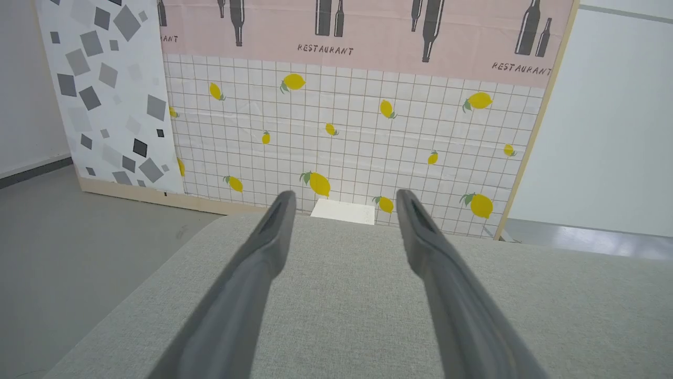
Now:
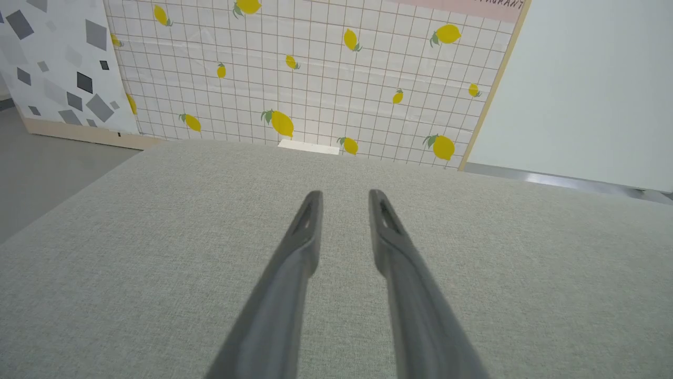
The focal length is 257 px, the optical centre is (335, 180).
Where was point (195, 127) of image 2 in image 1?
[237, 188]
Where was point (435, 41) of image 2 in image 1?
[468, 107]
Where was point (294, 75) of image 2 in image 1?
[333, 140]
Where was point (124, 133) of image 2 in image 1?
[170, 193]
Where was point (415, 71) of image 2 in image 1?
[449, 134]
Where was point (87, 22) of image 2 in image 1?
[149, 96]
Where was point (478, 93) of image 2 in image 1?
[514, 153]
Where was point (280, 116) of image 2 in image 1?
[318, 177]
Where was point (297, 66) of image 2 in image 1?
[336, 133]
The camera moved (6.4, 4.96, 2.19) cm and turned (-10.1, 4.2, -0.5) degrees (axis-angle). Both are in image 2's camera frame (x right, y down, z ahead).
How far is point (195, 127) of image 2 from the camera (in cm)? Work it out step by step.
In image 1: (237, 188)
Lens distortion: small
Corrected for the turn = (237, 188) rotated by (10.1, -4.2, 0.5) degrees = (214, 141)
Parallax in x = 214 - 195 = 19 px
Pixels from centre = 214 - 335 = -121 px
Depth = (focal length × move right - pixels from centre × move ahead) / parallax = (257 × 6.4 - (-121) × 2.19) / 19 = (1644.8 - (-264.99)) / 19 = 1909.79 / 19 = 100.5 cm
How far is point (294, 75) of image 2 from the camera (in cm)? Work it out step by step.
In image 1: (333, 140)
Lens distortion: small
Corrected for the turn = (333, 140) rotated by (10.1, -4.2, 0.5) degrees = (314, 91)
Parallax in x = 314 - 294 = 20 px
Pixels from centre = 314 - 335 = -21 px
Depth = (focal length × move right - pixels from centre × move ahead) / parallax = (257 × 6.4 - (-21) × 2.19) / 20 = (1644.8 - (-45.99)) / 20 = 1690.79 / 20 = 84.5 cm
